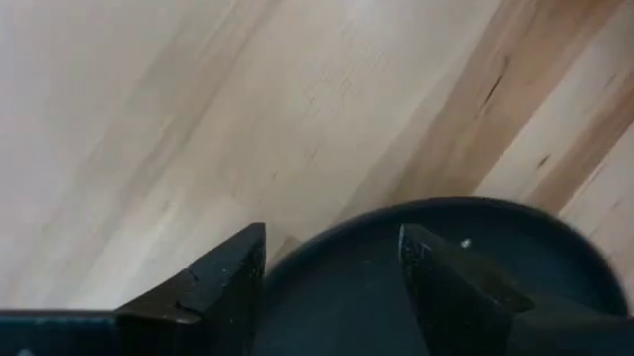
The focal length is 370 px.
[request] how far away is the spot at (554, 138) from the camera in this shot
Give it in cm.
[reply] Depth: 15.8 centimeters.
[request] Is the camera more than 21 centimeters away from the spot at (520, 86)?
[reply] No
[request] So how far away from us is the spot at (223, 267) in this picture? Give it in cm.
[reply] Maybe 7.4 centimeters.
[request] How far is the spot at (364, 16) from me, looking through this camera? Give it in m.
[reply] 0.129 meters, roughly.
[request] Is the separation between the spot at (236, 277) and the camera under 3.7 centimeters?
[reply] No
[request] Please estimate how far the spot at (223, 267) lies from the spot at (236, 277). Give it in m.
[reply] About 0.004 meters apart.
